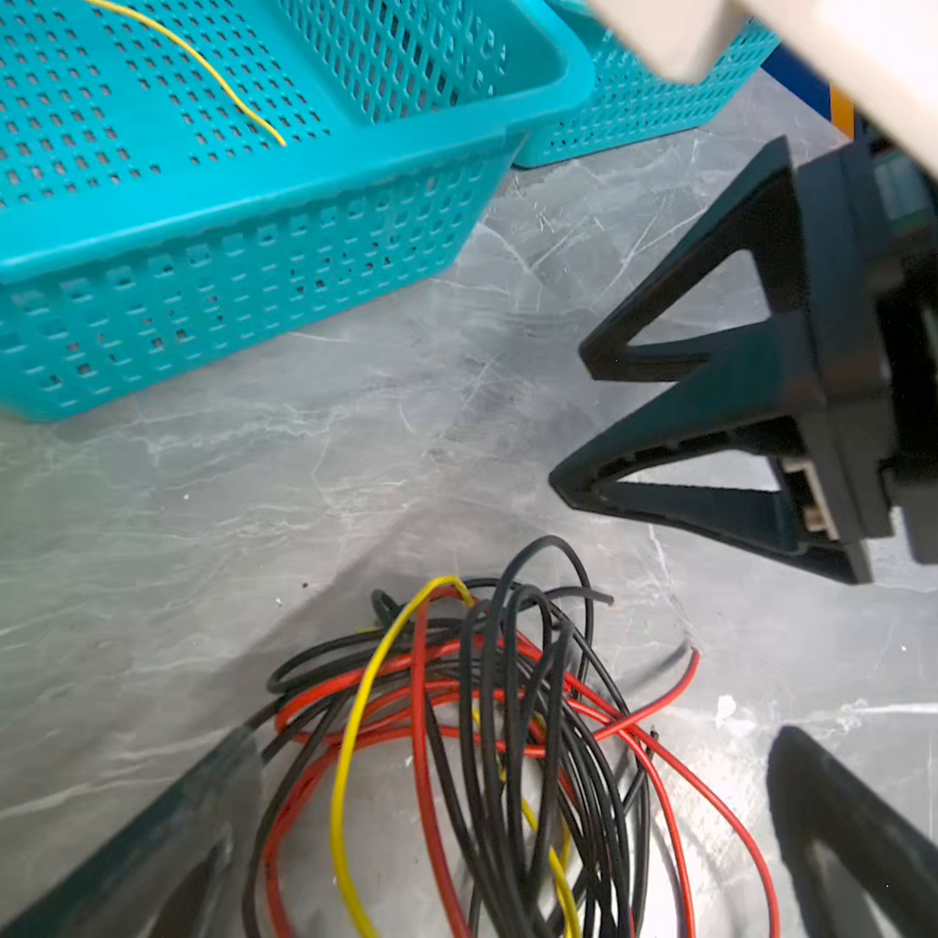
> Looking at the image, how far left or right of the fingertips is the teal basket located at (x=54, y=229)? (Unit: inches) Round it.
left 4 inches
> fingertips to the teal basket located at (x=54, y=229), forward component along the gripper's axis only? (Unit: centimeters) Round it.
around 6 centimeters
